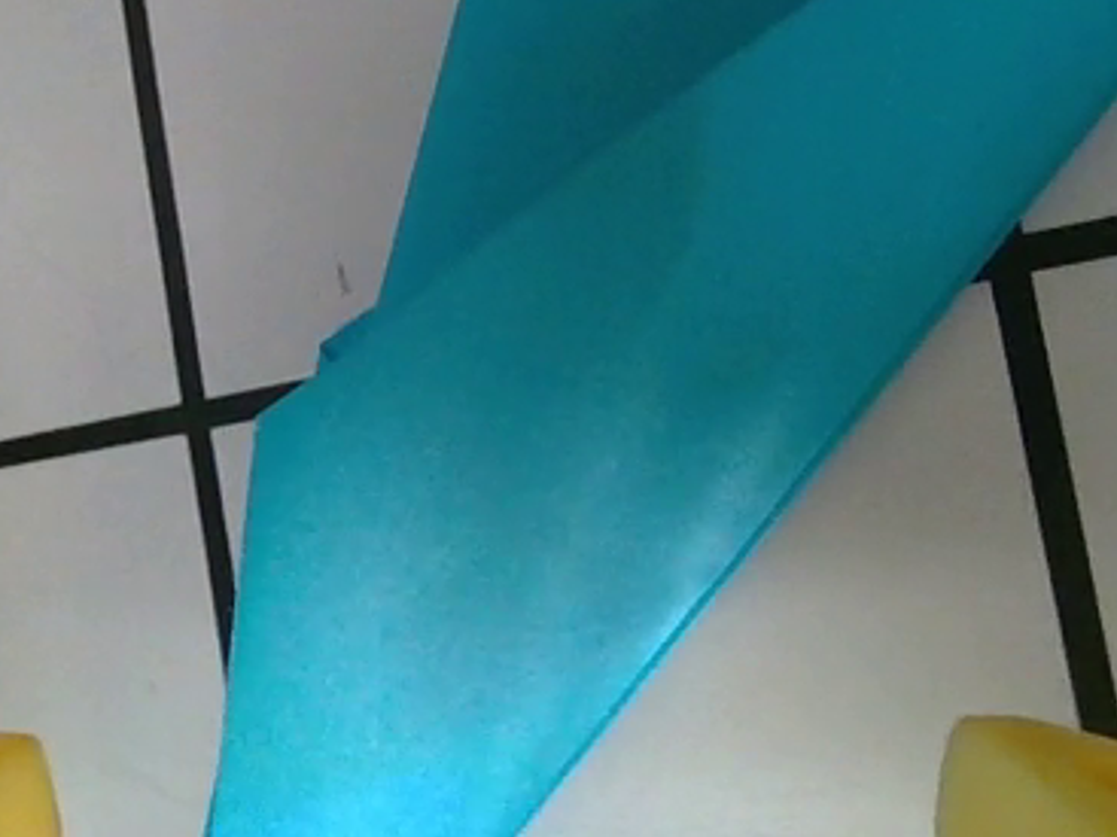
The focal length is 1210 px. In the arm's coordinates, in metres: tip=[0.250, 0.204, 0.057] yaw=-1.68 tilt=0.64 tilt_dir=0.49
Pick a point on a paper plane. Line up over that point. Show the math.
Paper plane: at (649, 521)
Where the gripper would land: (616, 696)
Gap right in the image ~ 0.005 m
Gap up in the image ~ 0.018 m
Image right, in the arm's axes = (cos(yaw), sin(yaw)) = (cos(-1.68), sin(-1.68)) = (-0.109, -0.994)
Image up, in the arm's axes = (-sin(yaw), cos(yaw)) = (0.994, -0.109)
Move = gap right * image right + gap up * image up = 0.005 * (-0.109, -0.994) + 0.018 * (0.994, -0.109) = (0.017, -0.007) m
Target = tip + move = (0.250, 0.204) + (0.017, -0.007) = (0.267, 0.197) m
Length of the move = sqrt(0.017**2 + (-0.007)**2) = 0.018 m
Lined up already (within 0.02 m)? 0.018 < 0.02, so yes
